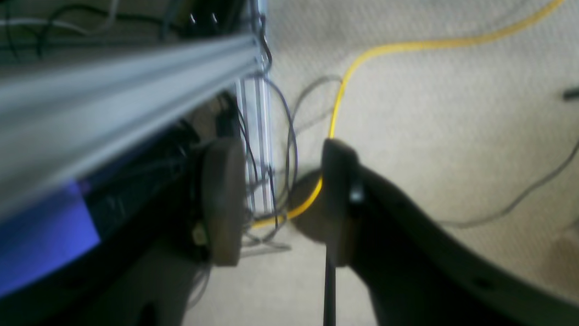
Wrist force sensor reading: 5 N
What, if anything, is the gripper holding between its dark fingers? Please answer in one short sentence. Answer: The gripper does not appear to be holding anything.
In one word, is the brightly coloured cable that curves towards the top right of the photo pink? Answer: Yellow
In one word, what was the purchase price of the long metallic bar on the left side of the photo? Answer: Unknown
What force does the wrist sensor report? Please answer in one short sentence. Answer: The wrist sensor reports a force of 5 N.
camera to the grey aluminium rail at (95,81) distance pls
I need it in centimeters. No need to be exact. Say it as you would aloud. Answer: eighteen centimetres
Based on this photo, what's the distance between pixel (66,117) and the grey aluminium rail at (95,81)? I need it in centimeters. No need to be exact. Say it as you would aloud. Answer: three centimetres
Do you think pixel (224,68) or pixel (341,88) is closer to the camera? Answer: pixel (224,68)
